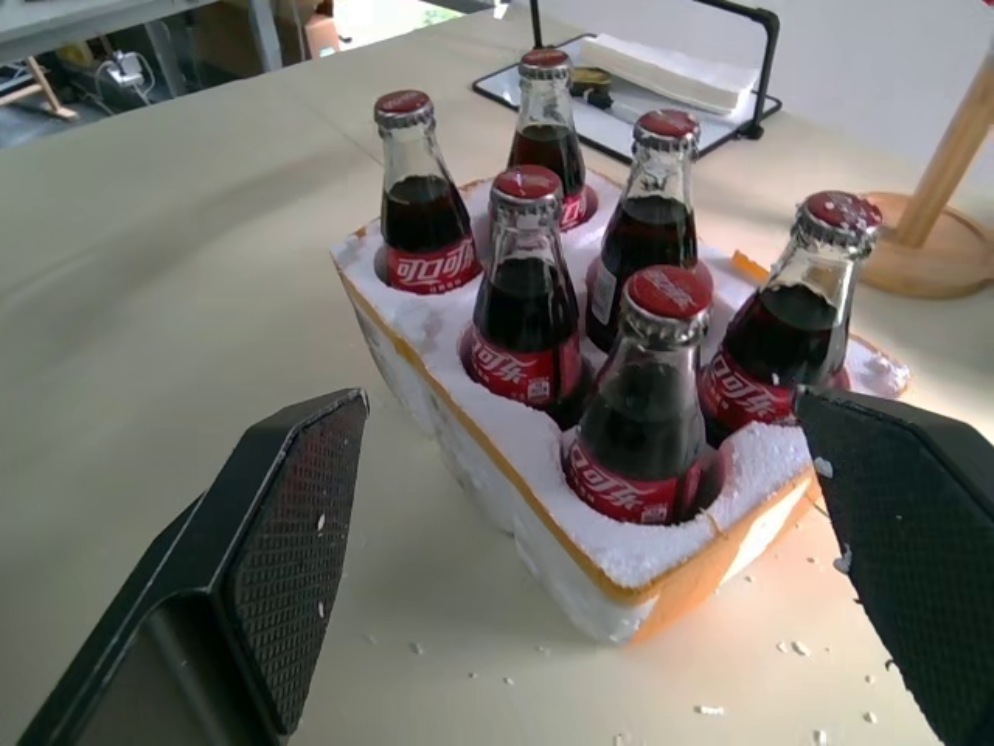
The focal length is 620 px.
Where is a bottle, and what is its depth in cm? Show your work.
Location: (423, 213)
Edge pixels: (417, 90), (434, 292)
Span in pixels = √((434 − 417)² + (292 − 90)²) = 203 px
Physical span ≈ 9.4 cm
Distance = focal length × physical span ÷ span in pixels = 620 × 9.4 ÷ 203 = 28.7 cm
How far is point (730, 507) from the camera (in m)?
0.213
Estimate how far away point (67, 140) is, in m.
0.650
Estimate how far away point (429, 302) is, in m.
0.305
